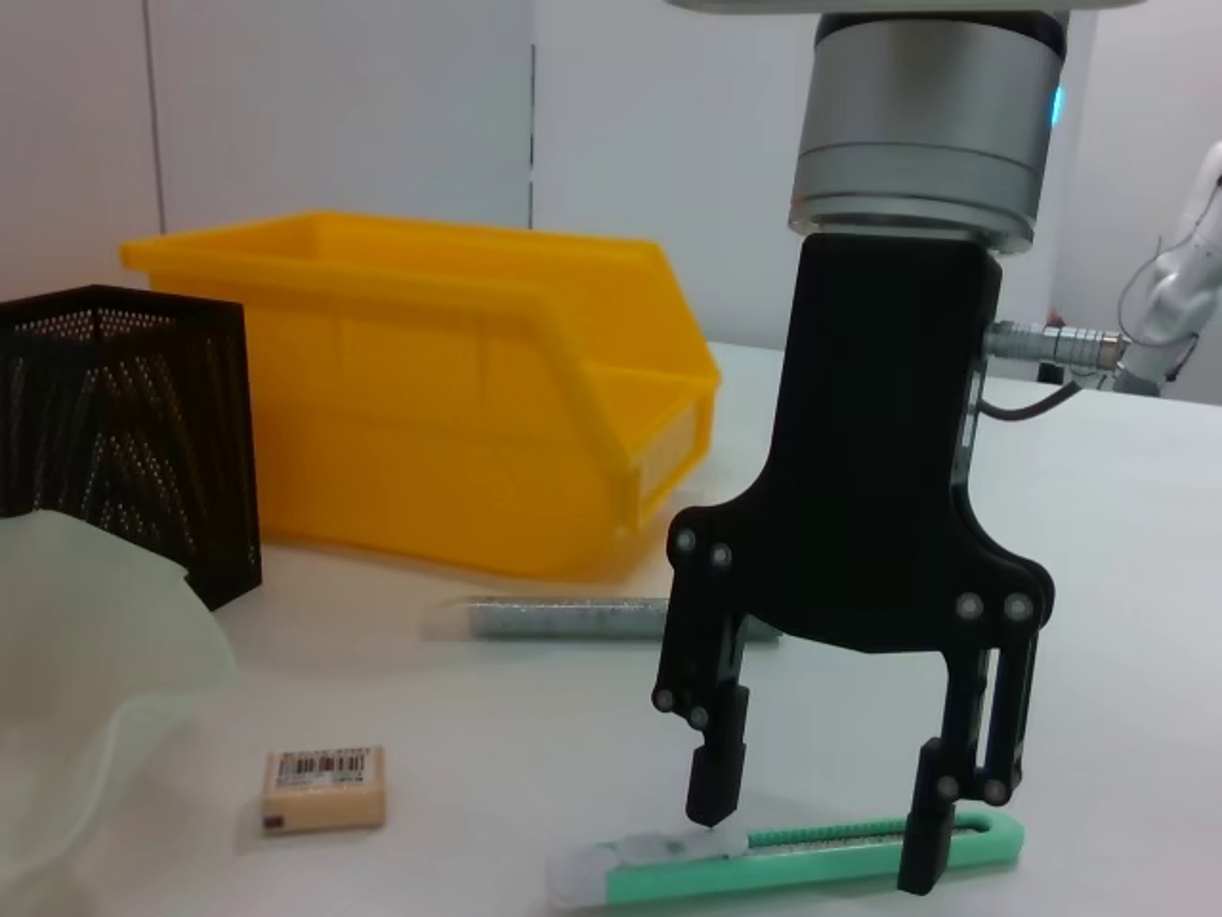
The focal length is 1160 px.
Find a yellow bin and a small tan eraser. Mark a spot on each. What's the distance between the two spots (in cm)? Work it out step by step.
Yellow bin: pixel (478, 396), depth ≈ 43.9 cm
Small tan eraser: pixel (316, 791), depth ≈ 30.9 cm
Gap in the image plane ≈ 11.6 cm
Depth gap = 43.9 - 30.9 = 13.0 cm
Total distance = sqrt(gap in the image plane^2 + depth gap^2) = sqrt(11.6^2 + 13.0^2) = 17.4 cm
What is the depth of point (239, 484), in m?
0.432
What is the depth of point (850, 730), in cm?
37.0
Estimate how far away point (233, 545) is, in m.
0.436
